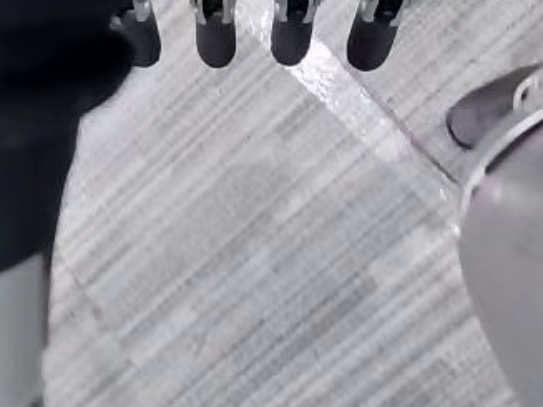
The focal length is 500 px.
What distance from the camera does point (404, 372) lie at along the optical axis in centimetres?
55.6

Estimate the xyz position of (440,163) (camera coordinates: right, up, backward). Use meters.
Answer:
(0.173, 0.043, -0.543)

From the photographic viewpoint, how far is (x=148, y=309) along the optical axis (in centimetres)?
59.7

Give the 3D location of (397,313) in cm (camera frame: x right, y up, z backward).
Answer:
(12.9, -11.2, -55.6)

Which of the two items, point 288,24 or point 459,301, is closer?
point 288,24

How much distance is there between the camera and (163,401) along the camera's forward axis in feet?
1.965

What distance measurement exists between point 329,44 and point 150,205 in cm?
27.8

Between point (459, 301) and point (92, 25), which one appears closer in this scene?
point (92, 25)

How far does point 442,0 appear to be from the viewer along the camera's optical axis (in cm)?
53.4

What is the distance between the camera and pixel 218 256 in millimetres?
581

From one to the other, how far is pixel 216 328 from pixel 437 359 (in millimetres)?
232

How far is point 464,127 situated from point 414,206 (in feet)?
0.311

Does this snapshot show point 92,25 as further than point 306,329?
No

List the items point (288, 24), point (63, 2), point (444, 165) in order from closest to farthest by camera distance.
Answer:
point (63, 2) < point (288, 24) < point (444, 165)

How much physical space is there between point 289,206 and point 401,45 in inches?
8.27

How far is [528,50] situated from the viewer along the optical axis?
526 millimetres

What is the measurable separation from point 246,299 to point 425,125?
27.1 centimetres

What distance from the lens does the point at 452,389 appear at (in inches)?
21.63

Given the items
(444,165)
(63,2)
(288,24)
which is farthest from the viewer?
(444,165)

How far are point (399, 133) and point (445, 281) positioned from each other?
15.9 cm

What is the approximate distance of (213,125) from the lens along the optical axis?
577 mm

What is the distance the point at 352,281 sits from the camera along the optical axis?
0.560 m

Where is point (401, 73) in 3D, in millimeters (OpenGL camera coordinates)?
(136, 139, -544)
